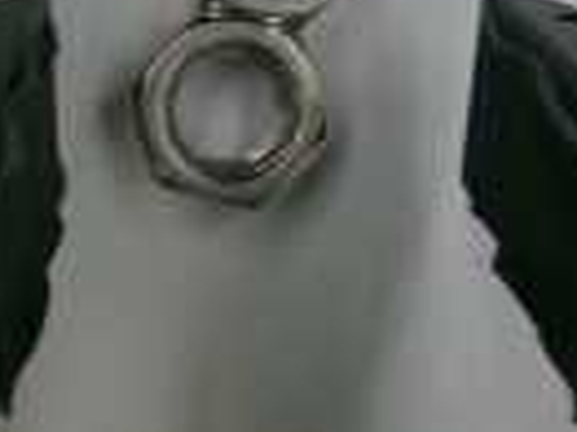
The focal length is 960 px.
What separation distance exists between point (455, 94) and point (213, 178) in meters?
0.035

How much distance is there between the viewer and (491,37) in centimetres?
9.8

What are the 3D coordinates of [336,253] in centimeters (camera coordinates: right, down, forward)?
(0.6, 0.5, 12.6)

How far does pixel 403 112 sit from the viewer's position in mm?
124

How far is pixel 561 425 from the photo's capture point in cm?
13.5

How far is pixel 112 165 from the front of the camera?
120mm

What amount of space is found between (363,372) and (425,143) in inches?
1.22

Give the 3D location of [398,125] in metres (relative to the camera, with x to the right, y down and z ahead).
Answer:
(0.014, -0.012, 0.124)

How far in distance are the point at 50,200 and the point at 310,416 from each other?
5.1cm

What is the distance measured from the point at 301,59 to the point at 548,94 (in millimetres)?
33

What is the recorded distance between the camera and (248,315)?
0.126 meters

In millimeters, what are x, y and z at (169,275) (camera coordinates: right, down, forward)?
(-16, 7, 124)

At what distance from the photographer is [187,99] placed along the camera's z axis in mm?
120

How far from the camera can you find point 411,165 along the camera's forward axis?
126 mm

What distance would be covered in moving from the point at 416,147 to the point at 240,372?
0.037m

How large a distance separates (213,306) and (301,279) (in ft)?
0.039

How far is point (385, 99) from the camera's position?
124 millimetres

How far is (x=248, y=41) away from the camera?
0.362 feet
